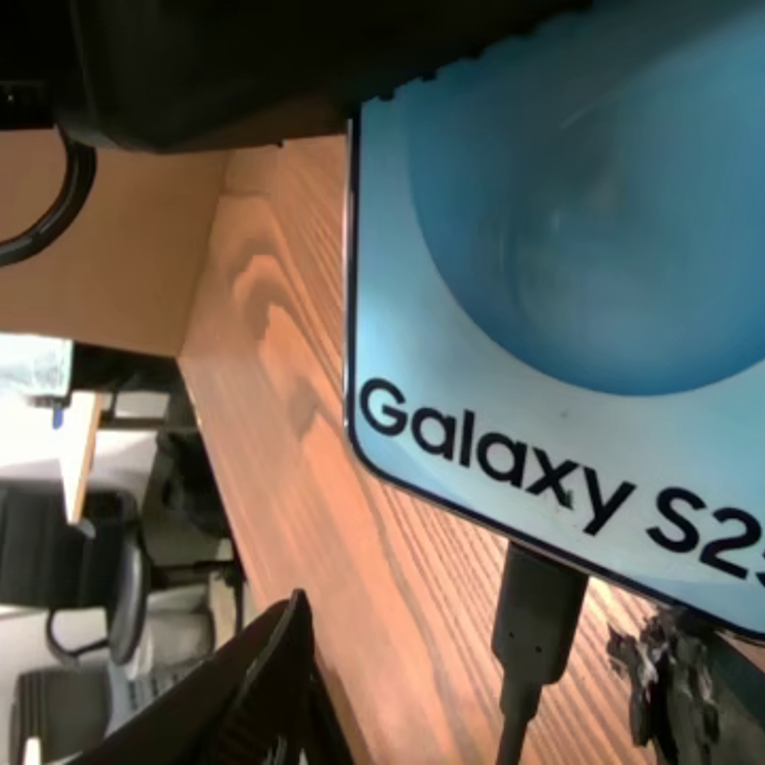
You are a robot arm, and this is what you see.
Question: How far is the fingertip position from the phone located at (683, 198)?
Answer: 0.062 meters

